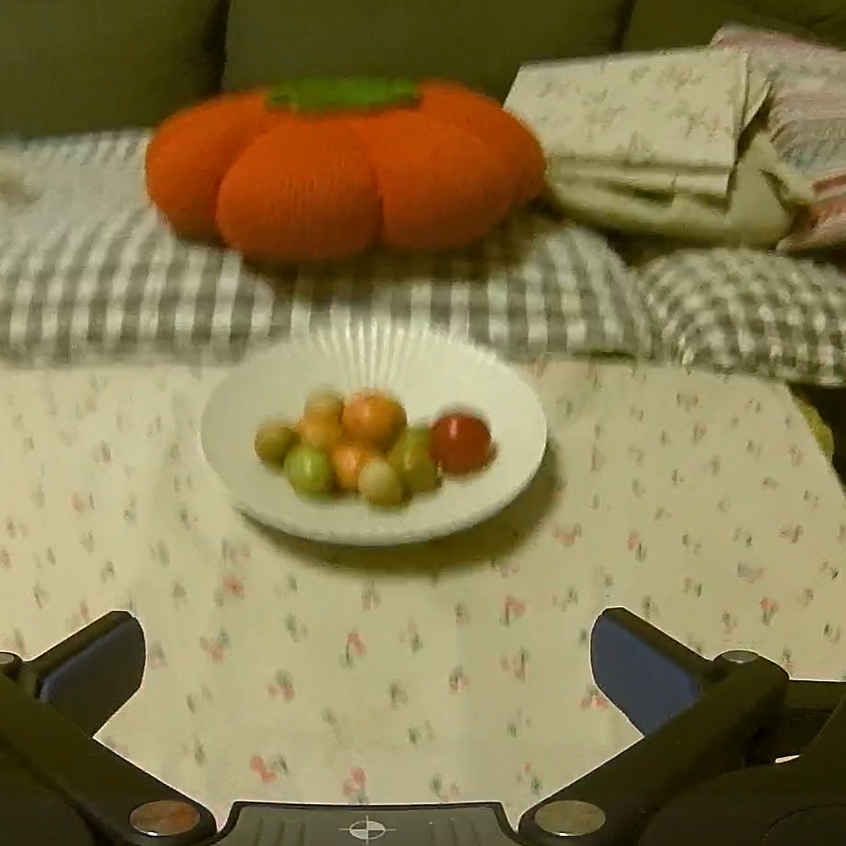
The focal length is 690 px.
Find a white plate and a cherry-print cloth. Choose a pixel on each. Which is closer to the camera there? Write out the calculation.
White plate: at (432, 372), depth ~ 48.7 cm
Cherry-print cloth: at (21, 505), depth ~ 42.1 cm
Comparison: 42.1 < 48.7
Answer: cherry-print cloth
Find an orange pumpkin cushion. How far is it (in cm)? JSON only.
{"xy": [299, 171], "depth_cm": 49.1}
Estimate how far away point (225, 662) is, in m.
0.34
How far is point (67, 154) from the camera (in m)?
0.85
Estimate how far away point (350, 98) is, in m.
0.55
